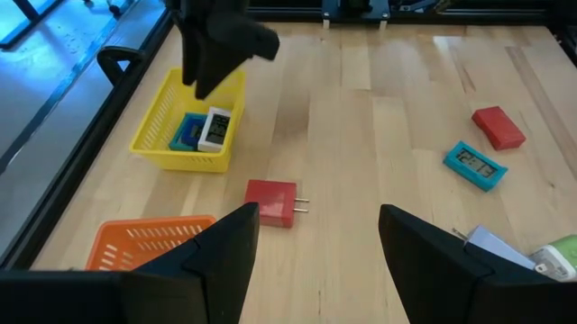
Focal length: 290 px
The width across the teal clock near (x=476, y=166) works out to 4 centimetres.
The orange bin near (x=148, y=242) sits 30 centimetres from the camera.
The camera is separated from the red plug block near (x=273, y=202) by 32 centimetres.
